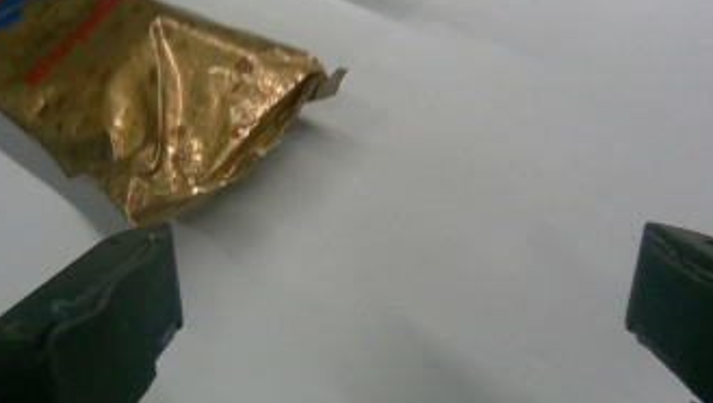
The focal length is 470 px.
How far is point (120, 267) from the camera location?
0.073m

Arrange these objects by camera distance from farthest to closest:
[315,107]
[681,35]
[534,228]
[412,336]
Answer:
[681,35]
[315,107]
[534,228]
[412,336]

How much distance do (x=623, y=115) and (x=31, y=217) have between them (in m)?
0.235

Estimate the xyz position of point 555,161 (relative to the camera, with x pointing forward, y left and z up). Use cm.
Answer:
(18.4, -7.8, 1.6)

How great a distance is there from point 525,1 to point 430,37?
61mm

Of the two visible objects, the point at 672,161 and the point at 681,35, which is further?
the point at 681,35

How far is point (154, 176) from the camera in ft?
0.465

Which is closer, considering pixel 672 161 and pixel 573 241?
pixel 573 241

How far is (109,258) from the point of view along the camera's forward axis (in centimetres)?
7.6

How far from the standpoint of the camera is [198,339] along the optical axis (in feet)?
0.468

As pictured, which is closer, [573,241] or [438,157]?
[573,241]

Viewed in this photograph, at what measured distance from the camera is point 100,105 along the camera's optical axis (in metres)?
0.153

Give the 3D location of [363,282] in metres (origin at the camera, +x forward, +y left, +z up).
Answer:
(0.154, -0.002, -0.027)

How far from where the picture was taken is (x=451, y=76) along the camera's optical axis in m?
0.211

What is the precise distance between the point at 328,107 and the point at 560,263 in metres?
0.109

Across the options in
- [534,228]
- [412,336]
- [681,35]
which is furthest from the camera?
[681,35]

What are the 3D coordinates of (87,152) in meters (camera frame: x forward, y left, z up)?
(0.149, 0.085, 0.015)

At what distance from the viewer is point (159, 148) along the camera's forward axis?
5.71 inches

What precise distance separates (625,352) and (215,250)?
135mm

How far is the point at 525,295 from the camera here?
0.151 meters

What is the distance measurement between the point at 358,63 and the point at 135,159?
11.1cm

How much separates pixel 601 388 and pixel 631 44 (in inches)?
6.73

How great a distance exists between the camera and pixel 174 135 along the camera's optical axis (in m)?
0.147
